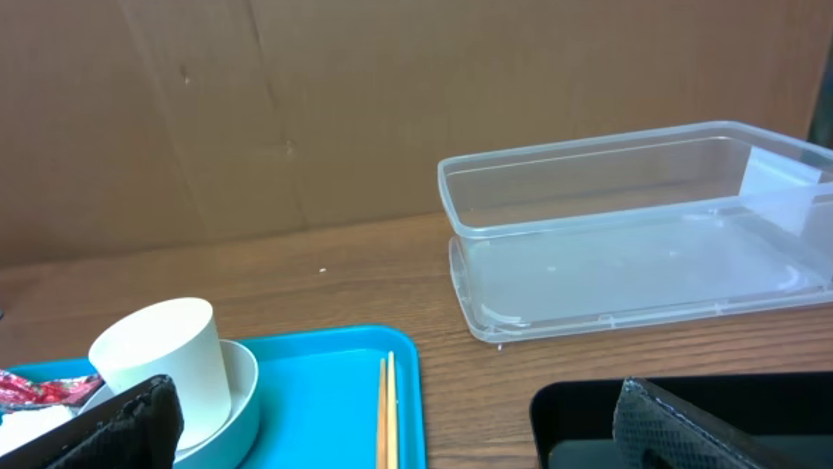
If this image were projected onto a thin screen and watched from behind the screen, would the small white cup at (179, 357) appear to the right or left of the red wrapper at (0, 390)?
[A] left
[B] right
A

Is it untrue that the red wrapper at (0, 390) is not right of the small white cup at (179, 357)?
[A] yes
[B] no
B

